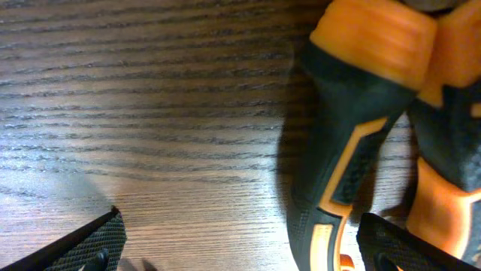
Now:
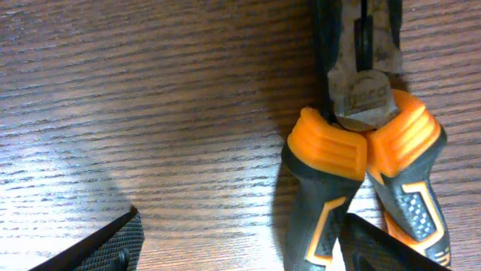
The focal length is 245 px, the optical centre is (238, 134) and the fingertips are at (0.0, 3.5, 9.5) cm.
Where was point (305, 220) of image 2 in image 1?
[323, 155]
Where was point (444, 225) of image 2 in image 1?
out of view
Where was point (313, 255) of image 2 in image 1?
[328, 202]
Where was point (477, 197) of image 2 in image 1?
out of view
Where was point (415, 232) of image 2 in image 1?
[468, 179]
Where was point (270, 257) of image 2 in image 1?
[271, 210]
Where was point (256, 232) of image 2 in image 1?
[257, 177]
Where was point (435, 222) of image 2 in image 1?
out of view
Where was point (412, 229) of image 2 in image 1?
[465, 173]
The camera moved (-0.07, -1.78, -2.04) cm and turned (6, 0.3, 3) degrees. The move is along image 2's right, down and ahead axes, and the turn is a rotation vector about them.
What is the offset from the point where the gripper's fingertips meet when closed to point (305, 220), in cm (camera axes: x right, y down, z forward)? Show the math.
Match in image 1: (323, 155)
Lens distortion: small
Without the rotation = (323, 155) rotated by (-6, -0.3, -3) degrees = (324, 177)
Disparity in y = 177 − 220 = -43 px
Pixels from centre = 177 − 134 = 43 px
Depth = (focal length × move down − pixels from centre × move ahead) / disparity = (245 × (-1.78) − 43 × (-2.04)) / (-43) = (-436.1 − (-87.72)) / (-43) = -348.38 / (-43) = 8.1 cm
Right of the camera = (x − centre x) × depth / focal length = (305 − 238) × 8.1 / 245 = 2.2 cm
Down from the camera = (y − centre y) × depth / focal length = (220 − 134) × 8.1 / 245 = 2.8 cm
Offset = (right, down, depth) − fingertips = (2.2, 2.8, 8.1) − (0.0, 3.5, 9.5) = (2.2, -0.7, -1.4) cm
Is that point where the fingertips would close? maybe
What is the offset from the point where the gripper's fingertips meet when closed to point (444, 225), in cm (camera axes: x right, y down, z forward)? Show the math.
Match in image 1: out of view, so can't triangulate
Estimated depth ≈ 7.8 cm
Right of the camera = (x − centre x) × depth / focal length = (444 − 238) × 7.8 / 245 = 6.6 cm
Down from the camera = (y − centre y) × depth / focal length = (225 − 134) × 7.8 / 245 = 2.9 cm
Offset = (right, down, depth) − fingertips = (6.6, 2.9, 7.8) − (0.0, 3.5, 9.5) = (6.6, -0.6, -1.7) cm
Is that point where the fingertips would close? no
